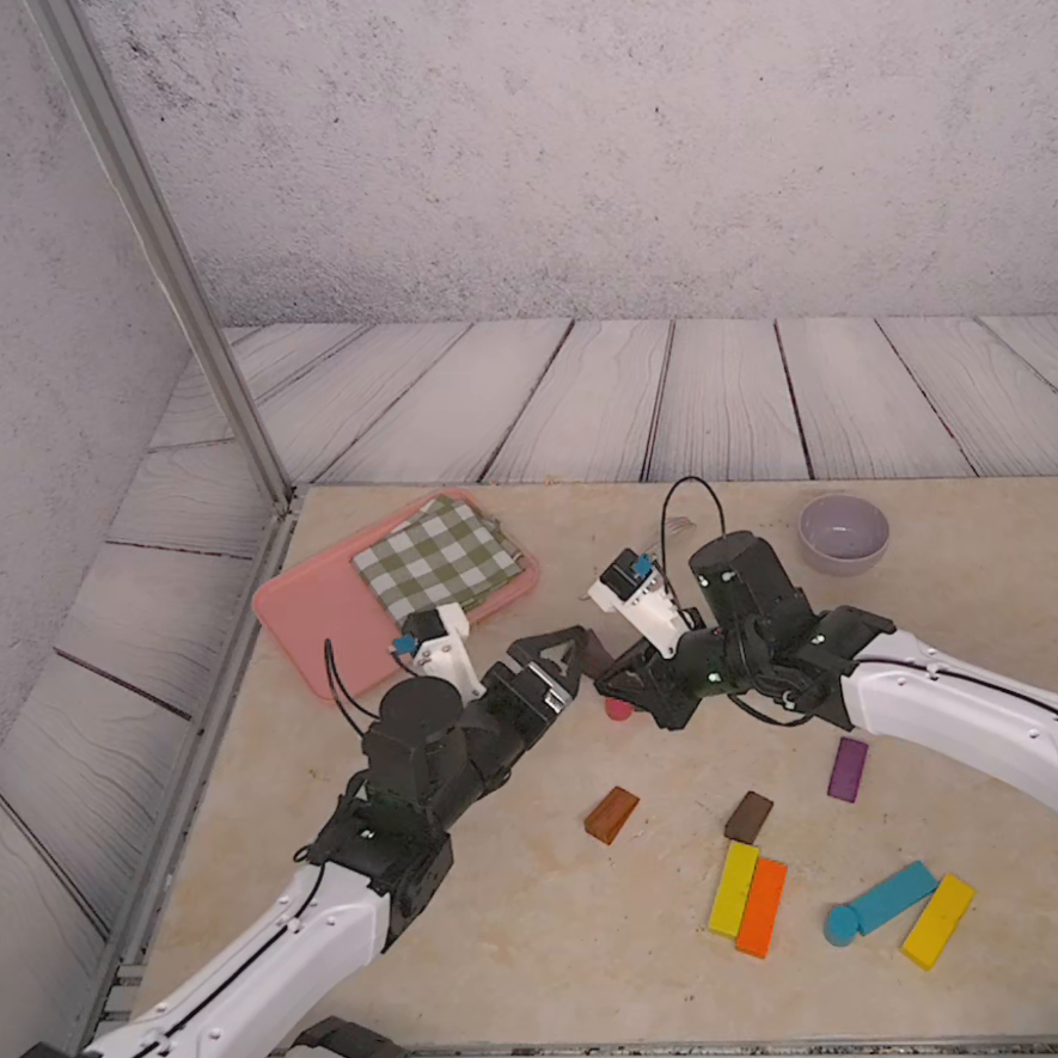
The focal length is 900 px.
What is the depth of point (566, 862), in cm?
90.2
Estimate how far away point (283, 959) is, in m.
0.52
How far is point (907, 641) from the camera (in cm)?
63.4
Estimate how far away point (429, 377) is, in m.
1.14
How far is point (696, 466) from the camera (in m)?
1.25
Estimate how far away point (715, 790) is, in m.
0.95
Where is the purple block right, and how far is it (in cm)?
(851, 758), 95.9 cm
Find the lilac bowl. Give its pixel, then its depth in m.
(844, 536), 1.137 m
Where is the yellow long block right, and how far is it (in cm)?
(936, 922), 85.0 cm
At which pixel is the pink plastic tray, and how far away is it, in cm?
(325, 612), 113.5 cm
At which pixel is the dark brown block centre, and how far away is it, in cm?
(751, 811), 92.9 cm
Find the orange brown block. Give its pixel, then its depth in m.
(607, 821), 0.911 m
